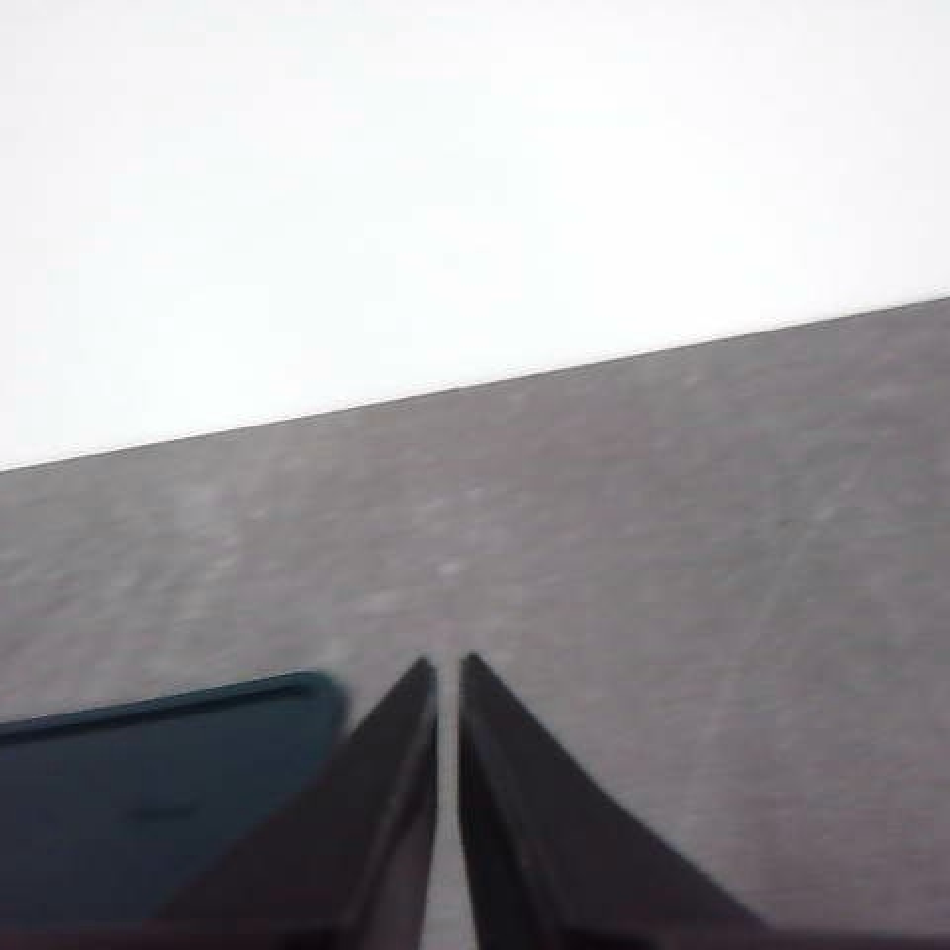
The horizontal and vertical correction to target the dark plate at (92,790) is 0.160 meters to the left and 0.210 meters down.
Counting only the direction the gripper points, the dark plate at (92,790) is ahead of the jaw tips by 0.224 meters.
